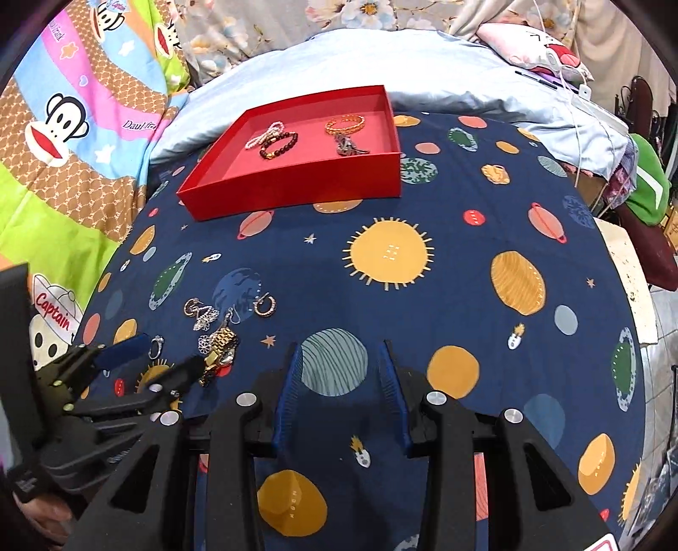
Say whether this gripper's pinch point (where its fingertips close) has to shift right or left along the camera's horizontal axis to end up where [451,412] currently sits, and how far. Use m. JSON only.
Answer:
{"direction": "right", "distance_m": 0.033}

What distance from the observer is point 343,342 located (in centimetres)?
17.5

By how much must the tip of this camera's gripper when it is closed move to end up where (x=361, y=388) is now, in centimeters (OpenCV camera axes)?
(1.2, 2.8, 2.7)

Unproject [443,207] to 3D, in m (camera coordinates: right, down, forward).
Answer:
(0.096, -0.073, 0.223)

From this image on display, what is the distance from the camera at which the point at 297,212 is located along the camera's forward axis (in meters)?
0.250

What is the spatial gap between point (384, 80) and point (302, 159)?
0.850ft

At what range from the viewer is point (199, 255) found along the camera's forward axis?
9.83 inches

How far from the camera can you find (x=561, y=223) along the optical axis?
0.192 meters

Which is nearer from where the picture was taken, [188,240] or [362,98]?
[188,240]

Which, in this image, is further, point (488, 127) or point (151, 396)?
point (488, 127)

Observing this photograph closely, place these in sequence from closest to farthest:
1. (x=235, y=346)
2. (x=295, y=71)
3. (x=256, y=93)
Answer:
(x=235, y=346), (x=256, y=93), (x=295, y=71)

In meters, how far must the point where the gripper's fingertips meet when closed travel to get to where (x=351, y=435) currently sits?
0.057

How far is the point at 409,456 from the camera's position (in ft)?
0.215

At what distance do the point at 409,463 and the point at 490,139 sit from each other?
0.386 meters

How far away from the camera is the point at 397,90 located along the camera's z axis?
0.341 m

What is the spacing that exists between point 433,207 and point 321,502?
0.250 m

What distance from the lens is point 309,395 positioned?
16.0 cm

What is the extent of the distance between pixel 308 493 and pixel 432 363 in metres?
0.116

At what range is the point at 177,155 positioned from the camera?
1.419 feet

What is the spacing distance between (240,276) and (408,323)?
0.148 meters

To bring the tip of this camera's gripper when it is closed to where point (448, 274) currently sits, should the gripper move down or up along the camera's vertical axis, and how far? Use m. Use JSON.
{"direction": "up", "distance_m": 0.045}

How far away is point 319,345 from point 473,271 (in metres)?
0.127

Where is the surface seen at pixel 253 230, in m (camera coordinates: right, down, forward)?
(-0.087, -0.055, 0.249)

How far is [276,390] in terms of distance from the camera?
0.085 meters

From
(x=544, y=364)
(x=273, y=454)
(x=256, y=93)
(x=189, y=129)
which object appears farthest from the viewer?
(x=256, y=93)

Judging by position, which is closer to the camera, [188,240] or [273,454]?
[273,454]

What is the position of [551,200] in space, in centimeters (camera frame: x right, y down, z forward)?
(23.3, -9.4, 21.0)
